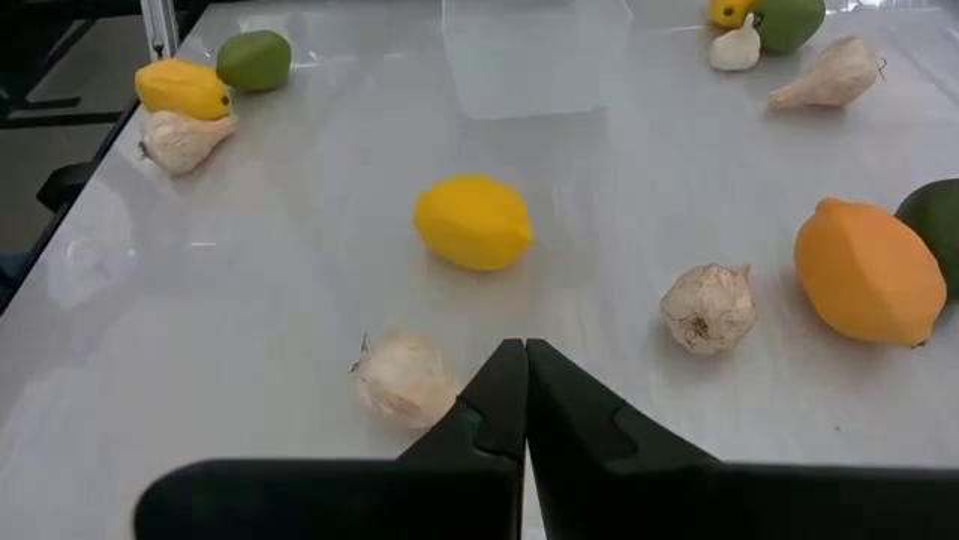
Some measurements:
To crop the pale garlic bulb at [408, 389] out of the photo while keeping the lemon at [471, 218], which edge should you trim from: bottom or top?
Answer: Bottom
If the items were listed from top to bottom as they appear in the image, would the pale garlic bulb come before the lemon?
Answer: No
